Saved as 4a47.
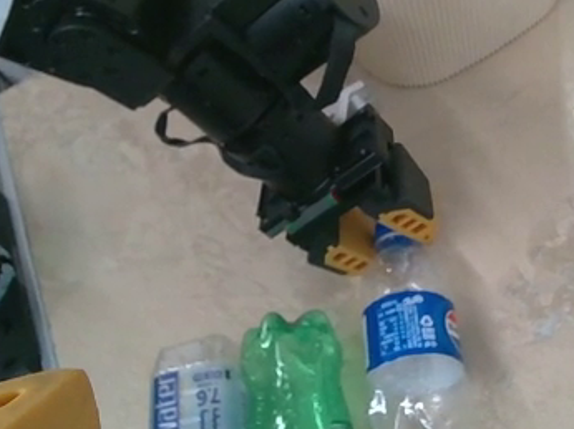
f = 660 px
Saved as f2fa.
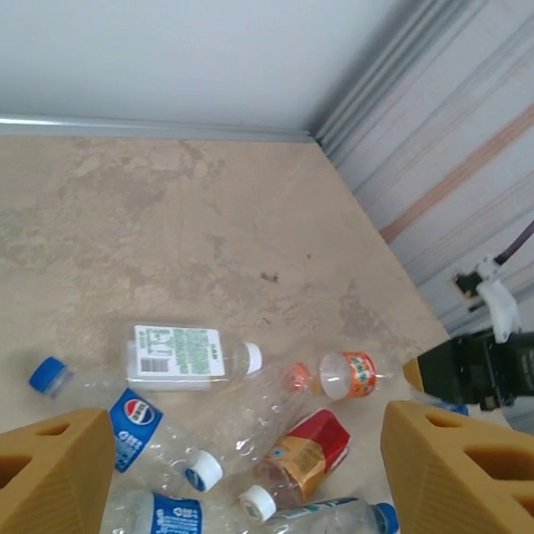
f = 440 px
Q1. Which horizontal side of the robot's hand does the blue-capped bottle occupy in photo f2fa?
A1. left

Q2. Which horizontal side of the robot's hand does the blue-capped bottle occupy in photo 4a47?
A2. right

